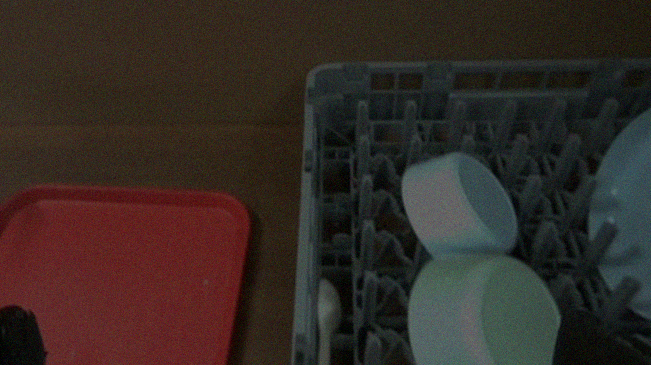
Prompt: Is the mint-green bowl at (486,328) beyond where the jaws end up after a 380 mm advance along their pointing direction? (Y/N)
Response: N.

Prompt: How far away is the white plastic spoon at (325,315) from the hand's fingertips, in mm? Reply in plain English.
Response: Measured from the fingertips, the white plastic spoon at (325,315) is 408 mm away.

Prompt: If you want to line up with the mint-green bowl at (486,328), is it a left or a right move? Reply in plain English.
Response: From the hand's current position, the mint-green bowl at (486,328) is to the right.

